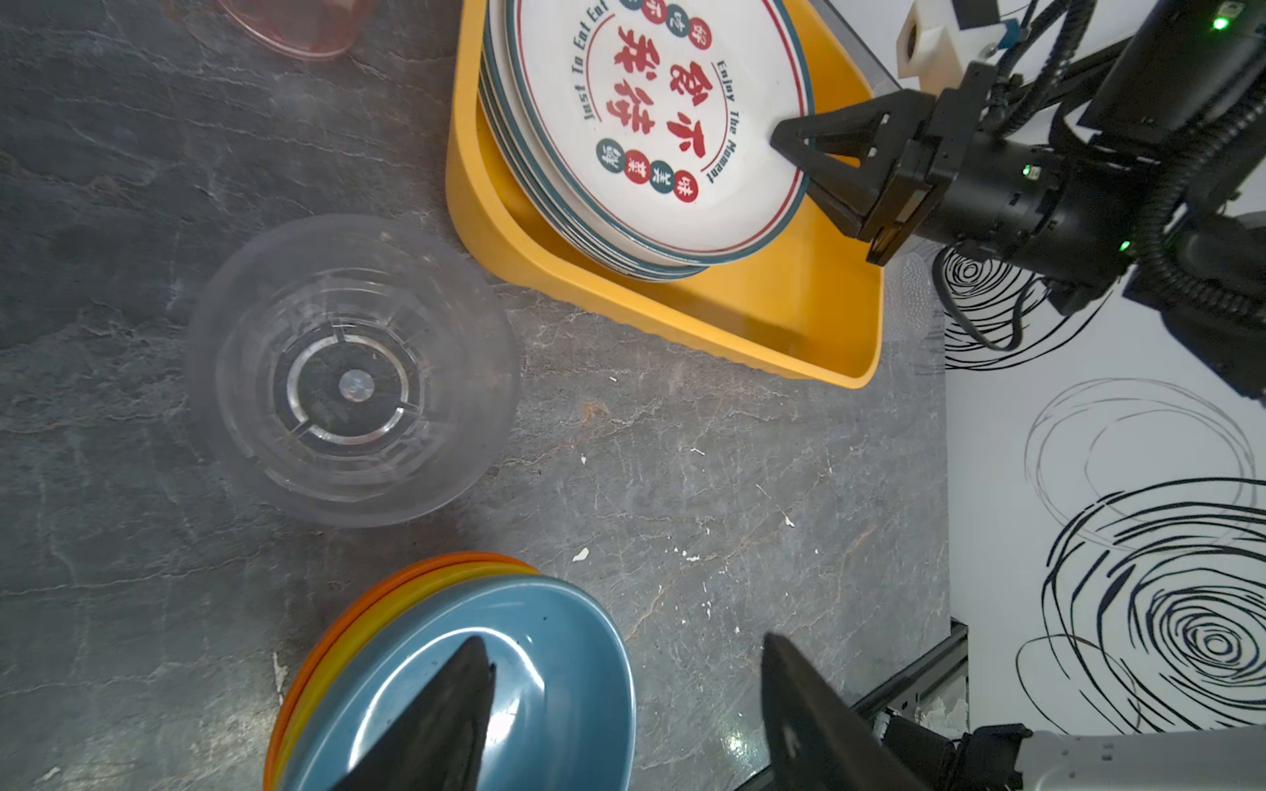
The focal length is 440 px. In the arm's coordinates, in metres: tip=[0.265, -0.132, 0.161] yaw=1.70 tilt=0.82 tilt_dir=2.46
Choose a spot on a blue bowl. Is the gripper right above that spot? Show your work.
Blue bowl: pixel (564, 712)
Where the gripper would land: (495, 574)
Offset right in the picture ≈ 0.041 m
Offset up in the picture ≈ -0.067 m
Picture right, in the arm's axes = (cos(yaw), sin(yaw)) = (cos(1.70), sin(1.70)) = (-0.129, 0.992)
Picture up, in the arm's axes = (-sin(yaw), cos(yaw)) = (-0.992, -0.129)
Move = offset right × picture right + offset up × picture up = 0.041 × (-0.129, 0.992) + (-0.067) × (-0.992, -0.129) = (0.061, 0.049) m
New position = tip + move = (0.265, -0.132) + (0.061, 0.049) = (0.326, -0.083) m
Distance to move = √(0.061² + 0.049²) = 0.078 m
Lined up (within 0.02 m)? 0.078 ≥ 0.02, so no
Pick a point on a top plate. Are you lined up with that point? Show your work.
Top plate: pixel (661, 89)
Where the gripper would land: (495, 574)
Offset right in the picture ≈ 0.114 m
Offset up in the picture ≈ 0.236 m
Picture right, in the arm's axes = (cos(yaw), sin(yaw)) = (cos(1.70), sin(1.70)) = (-0.129, 0.992)
Picture up, in the arm's axes = (-sin(yaw), cos(yaw)) = (-0.992, -0.129)
Move = offset right × picture right + offset up × picture up = 0.114 × (-0.129, 0.992) + 0.236 × (-0.992, -0.129) = (-0.249, 0.083) m
New position = tip + move = (0.265, -0.132) + (-0.249, 0.083) = (0.016, -0.049) m
Distance to move = √((-0.249)² + 0.083²) = 0.262 m
Lined up (within 0.02 m)? 0.262 ≥ 0.02, so no
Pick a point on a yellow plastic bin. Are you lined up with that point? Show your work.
Yellow plastic bin: pixel (784, 311)
Where the gripper would land: (495, 574)
Offset right in the picture ≈ 0.301 m
Offset up in the picture ≈ 0.146 m
Picture right, in the arm's axes = (cos(yaw), sin(yaw)) = (cos(1.70), sin(1.70)) = (-0.129, 0.992)
Picture up, in the arm's axes = (-sin(yaw), cos(yaw)) = (-0.992, -0.129)
Move = offset right × picture right + offset up × picture up = 0.301 × (-0.129, 0.992) + 0.146 × (-0.992, -0.129) = (-0.184, 0.280) m
New position = tip + move = (0.265, -0.132) + (-0.184, 0.280) = (0.081, 0.148) m
Distance to move = √((-0.184)² + 0.280²) = 0.335 m
Lined up (within 0.02 m)? 0.335 ≥ 0.02, so no
